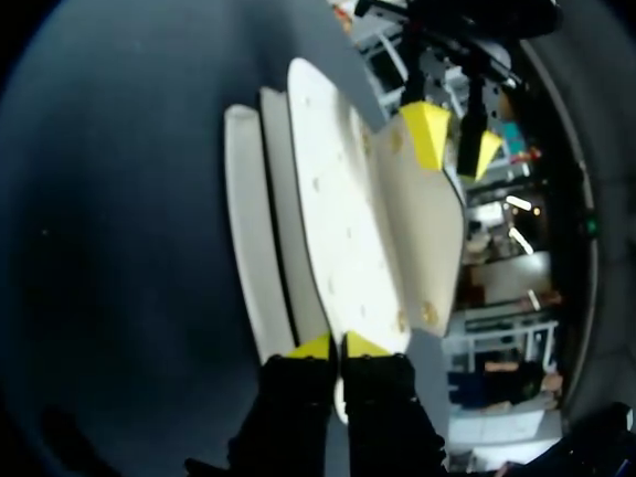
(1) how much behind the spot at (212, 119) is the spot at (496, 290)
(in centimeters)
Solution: 321.9 cm
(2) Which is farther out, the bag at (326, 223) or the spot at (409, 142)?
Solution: The spot at (409, 142)
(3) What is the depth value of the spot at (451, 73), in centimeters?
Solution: 198.6 cm
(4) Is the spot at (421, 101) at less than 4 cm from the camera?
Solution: No
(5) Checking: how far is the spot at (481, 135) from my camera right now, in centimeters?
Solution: 11.5 cm
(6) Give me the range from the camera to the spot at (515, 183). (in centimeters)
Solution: 223.5 cm
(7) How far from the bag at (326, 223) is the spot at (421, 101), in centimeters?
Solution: 8.7 cm
